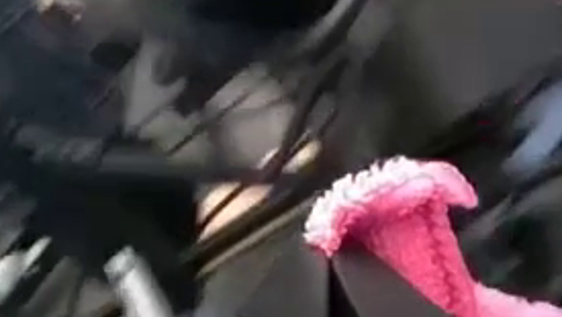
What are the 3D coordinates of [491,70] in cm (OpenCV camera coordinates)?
(5.7, -2.4, 18.2)

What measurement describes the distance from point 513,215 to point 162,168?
43.6 cm

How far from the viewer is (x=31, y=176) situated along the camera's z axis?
599 mm

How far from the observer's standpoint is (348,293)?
8.2cm

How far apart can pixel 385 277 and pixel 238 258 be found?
2.019 ft

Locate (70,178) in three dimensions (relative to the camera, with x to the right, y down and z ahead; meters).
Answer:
(-0.196, 0.019, 0.607)

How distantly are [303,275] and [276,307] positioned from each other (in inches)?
0.44

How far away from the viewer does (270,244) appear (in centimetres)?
66.8

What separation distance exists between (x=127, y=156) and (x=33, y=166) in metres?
0.09

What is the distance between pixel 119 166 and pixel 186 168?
60 millimetres

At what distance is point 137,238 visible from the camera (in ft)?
2.18

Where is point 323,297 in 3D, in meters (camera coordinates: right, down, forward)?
(0.005, 0.017, 0.081)

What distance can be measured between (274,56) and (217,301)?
1.578 feet

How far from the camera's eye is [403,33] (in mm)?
189

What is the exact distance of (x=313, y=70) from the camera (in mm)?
224

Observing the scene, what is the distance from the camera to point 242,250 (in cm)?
69.5

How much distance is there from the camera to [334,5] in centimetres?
22.3

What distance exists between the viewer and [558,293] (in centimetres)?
18.6
